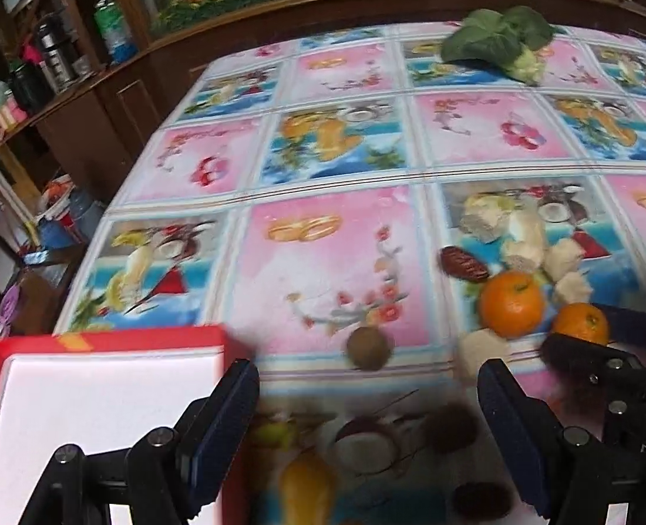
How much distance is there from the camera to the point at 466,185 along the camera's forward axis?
0.819 feet

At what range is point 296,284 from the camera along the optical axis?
231mm

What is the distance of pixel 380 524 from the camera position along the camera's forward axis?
0.438 ft

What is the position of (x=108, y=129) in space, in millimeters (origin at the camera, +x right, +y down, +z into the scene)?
(-871, -523, 1197)

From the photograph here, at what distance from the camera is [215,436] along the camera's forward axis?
0.08 m

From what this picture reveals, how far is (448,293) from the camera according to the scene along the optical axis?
0.662 ft

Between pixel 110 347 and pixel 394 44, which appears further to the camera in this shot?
pixel 394 44

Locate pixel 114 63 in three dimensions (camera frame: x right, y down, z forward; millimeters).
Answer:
(-847, -770, 1098)

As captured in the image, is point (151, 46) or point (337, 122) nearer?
point (337, 122)

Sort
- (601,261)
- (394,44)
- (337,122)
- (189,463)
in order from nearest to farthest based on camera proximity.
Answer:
(189,463) → (601,261) → (337,122) → (394,44)

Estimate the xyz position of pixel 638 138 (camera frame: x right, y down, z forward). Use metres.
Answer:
(0.317, -0.131, 0.249)

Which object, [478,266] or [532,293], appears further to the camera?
[478,266]

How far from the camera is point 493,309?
0.539ft

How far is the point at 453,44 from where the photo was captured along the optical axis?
1.159 feet

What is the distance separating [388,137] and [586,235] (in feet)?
0.62

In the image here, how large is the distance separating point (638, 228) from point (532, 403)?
218 mm

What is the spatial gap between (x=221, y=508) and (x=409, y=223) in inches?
7.98

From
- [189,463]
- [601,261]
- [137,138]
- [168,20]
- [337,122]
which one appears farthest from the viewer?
[137,138]

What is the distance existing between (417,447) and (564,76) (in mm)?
459

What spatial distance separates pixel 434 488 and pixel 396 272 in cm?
12.8

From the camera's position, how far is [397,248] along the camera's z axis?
230 mm

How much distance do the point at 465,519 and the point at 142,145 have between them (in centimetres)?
158.1

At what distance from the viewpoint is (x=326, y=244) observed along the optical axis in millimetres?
246
